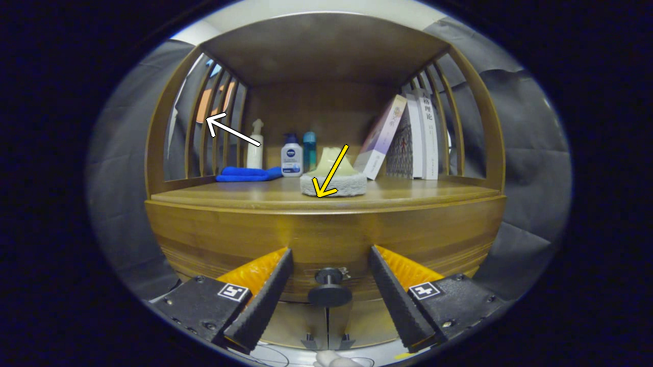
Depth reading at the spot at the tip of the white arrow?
approximately 10.7 inches
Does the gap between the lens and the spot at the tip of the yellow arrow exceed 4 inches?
yes
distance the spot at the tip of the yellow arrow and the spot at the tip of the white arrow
approximately 14.1 inches
